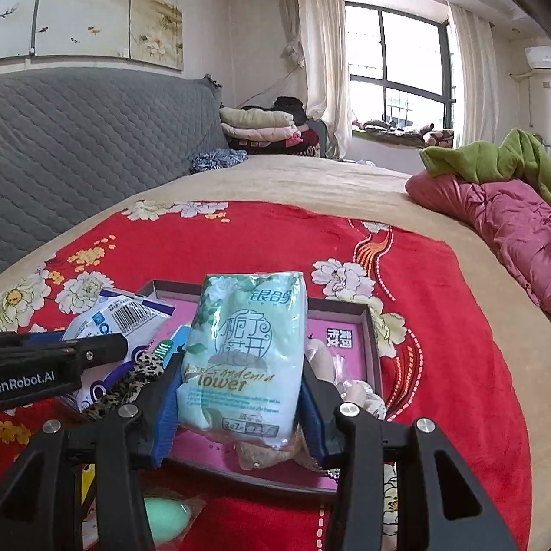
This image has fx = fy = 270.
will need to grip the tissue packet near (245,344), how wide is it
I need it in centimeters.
Around 4.9 centimeters, I'd say.
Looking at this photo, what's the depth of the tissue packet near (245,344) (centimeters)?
That's 10.5 centimeters.
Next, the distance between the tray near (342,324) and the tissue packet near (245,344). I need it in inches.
Roughly 9.8 inches in a straight line.
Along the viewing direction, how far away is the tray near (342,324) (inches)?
Around 12.5 inches.
